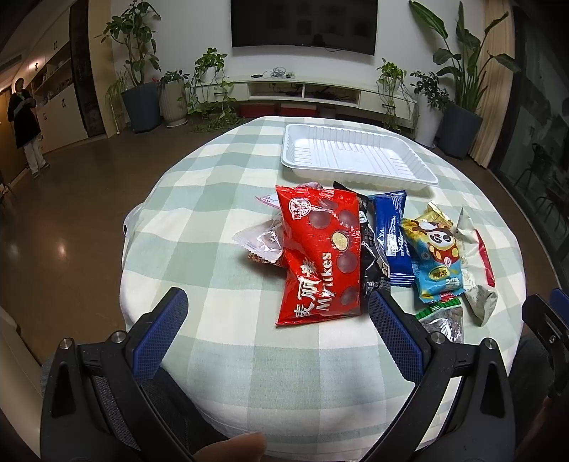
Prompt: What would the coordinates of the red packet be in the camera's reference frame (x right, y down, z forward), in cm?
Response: (3.8, -0.5, 19.2)

